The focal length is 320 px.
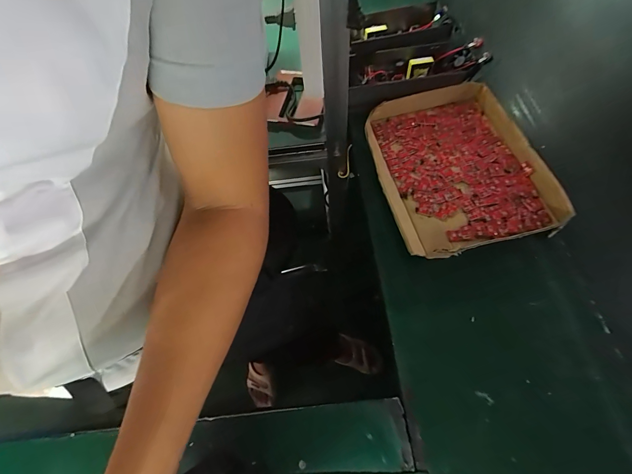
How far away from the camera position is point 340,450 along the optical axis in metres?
0.380

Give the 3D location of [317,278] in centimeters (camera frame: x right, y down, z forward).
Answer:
(0.5, 15.4, 118.7)

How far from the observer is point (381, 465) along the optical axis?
37.1 cm

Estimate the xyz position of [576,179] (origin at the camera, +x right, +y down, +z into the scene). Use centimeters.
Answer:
(52.4, -11.5, 63.6)

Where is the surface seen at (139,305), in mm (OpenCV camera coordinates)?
(-149, 58, 267)

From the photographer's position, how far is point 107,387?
0.343 meters

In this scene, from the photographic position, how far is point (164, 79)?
7.64 inches

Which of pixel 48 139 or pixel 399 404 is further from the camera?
pixel 399 404

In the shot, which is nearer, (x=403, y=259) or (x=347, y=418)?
(x=347, y=418)

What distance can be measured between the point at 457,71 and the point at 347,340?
85.6 cm

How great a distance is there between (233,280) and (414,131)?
491 mm

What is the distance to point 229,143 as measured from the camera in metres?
0.242

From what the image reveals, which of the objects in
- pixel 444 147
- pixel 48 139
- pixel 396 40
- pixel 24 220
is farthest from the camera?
pixel 396 40

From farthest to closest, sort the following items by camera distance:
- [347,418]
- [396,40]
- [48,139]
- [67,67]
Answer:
[396,40] > [347,418] > [48,139] > [67,67]

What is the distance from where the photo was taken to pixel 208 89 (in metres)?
0.193

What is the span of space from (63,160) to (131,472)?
0.611 feet

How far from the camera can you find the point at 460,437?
0.386 meters

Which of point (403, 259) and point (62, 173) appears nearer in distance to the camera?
point (62, 173)

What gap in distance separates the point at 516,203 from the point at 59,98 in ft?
1.899

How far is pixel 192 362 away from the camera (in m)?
0.217

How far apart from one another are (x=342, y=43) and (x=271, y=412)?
500 mm

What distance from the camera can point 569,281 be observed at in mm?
464

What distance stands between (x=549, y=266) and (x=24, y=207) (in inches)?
23.21
